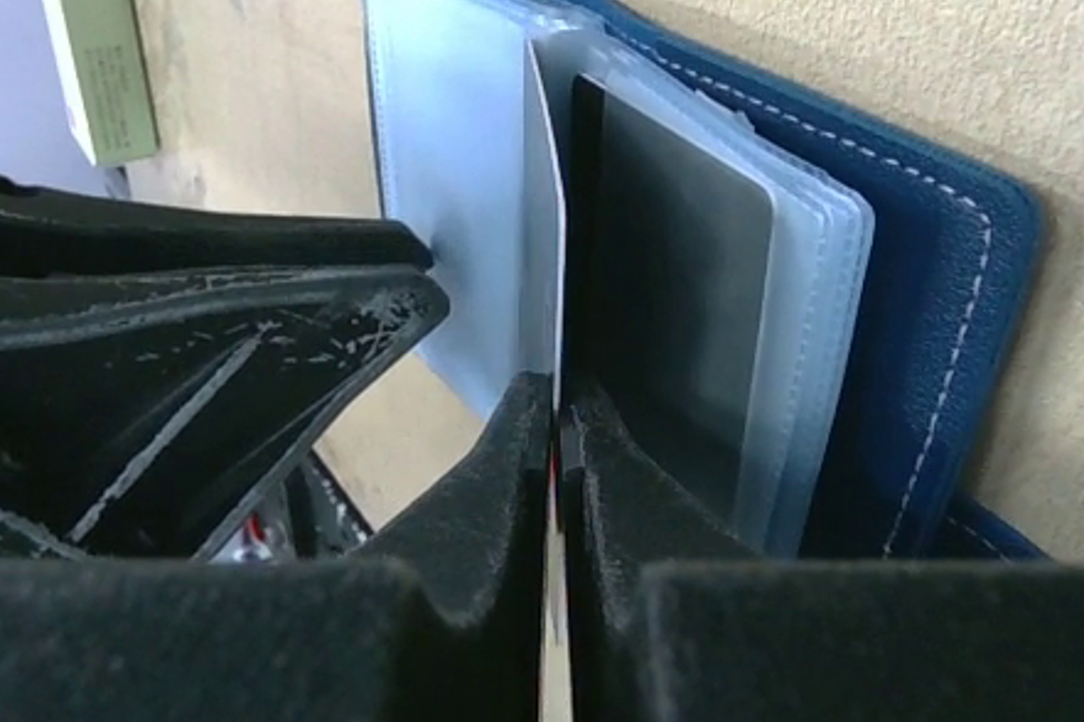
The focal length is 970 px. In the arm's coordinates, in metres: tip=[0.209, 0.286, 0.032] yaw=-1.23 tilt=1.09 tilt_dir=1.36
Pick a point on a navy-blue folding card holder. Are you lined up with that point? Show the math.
Navy-blue folding card holder: at (950, 273)
Going straight down, the gripper lands at: (624, 369)
Gap right in the image ≈ 0.052 m
Gap up in the image ≈ 0.033 m
Image right, in the arm's axes = (cos(yaw), sin(yaw)) = (cos(-1.23), sin(-1.23)) = (0.334, -0.942)
Image up, in the arm's axes = (-sin(yaw), cos(yaw)) = (0.942, 0.334)
Move = gap right × image right + gap up × image up = 0.052 × (0.334, -0.942) + 0.033 × (0.942, 0.334) = (0.048, -0.038) m
New position = tip + move = (0.209, 0.286) + (0.048, -0.038) = (0.257, 0.248) m
Distance to move = √(0.048² + (-0.038)²) = 0.061 m
Lined up (within 0.02 m)? 0.061 ≥ 0.02, so no
